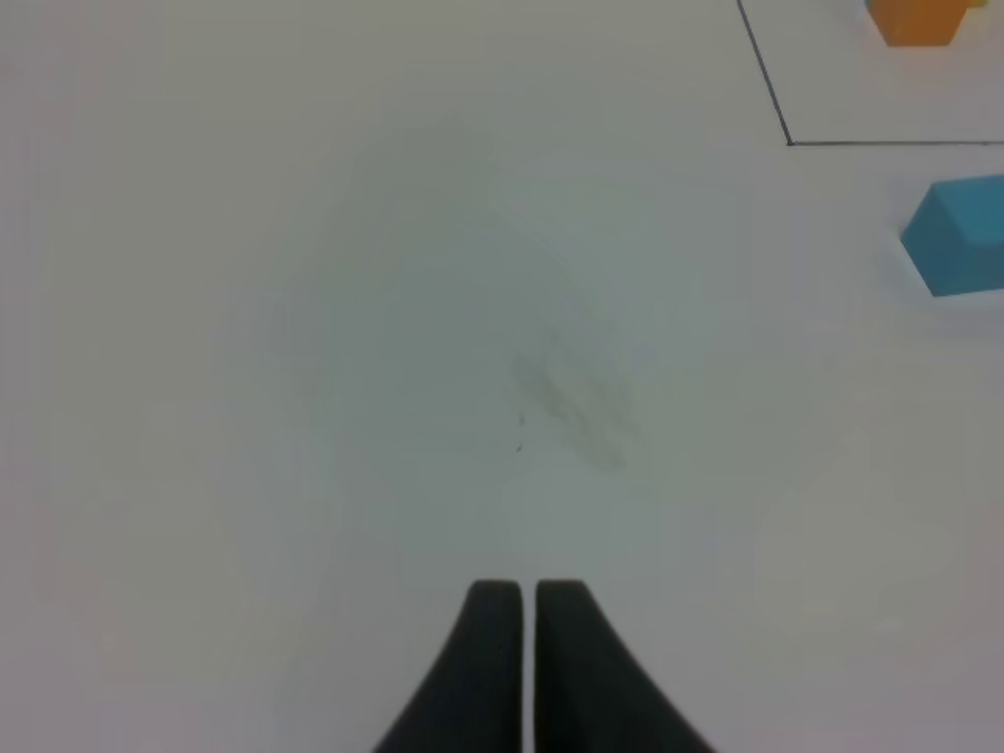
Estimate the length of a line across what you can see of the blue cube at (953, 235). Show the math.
Actual size ≈ 5.3 cm
Edges: (953, 181), (953, 294)
Apparent size = 294 - 181 = 113 px
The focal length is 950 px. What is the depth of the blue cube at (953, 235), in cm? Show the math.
Distance from the camera = focal length * actual size / apparent size = 950 * 5.3 / 113 = 44.6 cm
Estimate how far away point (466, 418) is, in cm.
39.7
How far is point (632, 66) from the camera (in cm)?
54.8
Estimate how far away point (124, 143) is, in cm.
48.3
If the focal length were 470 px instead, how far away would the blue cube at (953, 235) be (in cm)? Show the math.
Distance from the camera = focal length * actual size / apparent size = 470 * 5.3 / 113 = 22.0 cm
